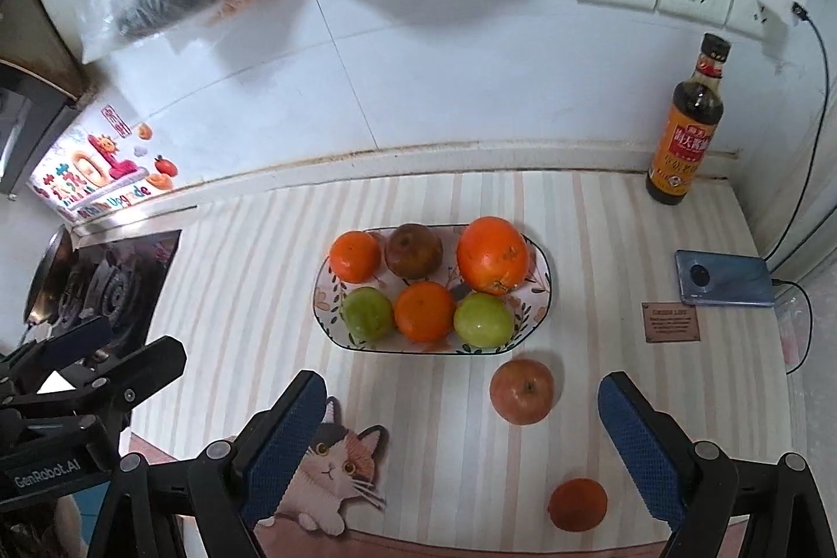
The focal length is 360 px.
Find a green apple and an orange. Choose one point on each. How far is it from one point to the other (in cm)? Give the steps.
Green apple: pixel (484, 322), depth ~ 33.8 cm
Orange: pixel (423, 312), depth ~ 35.1 cm
Offset in the image plane ~ 6.0 cm
Depth offset = 35.1 - 33.8 = 1.3 cm
Straight-line distance = sqrt(offset in the image plane**2 + depth offset**2) = sqrt(6.0**2 + 1.3**2) = 6.1 cm
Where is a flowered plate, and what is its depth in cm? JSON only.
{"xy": [529, 303], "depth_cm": 38.5}
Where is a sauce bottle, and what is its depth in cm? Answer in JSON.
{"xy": [696, 110], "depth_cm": 29.8}
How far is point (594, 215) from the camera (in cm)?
44.1
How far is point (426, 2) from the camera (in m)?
0.284
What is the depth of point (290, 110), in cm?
41.5
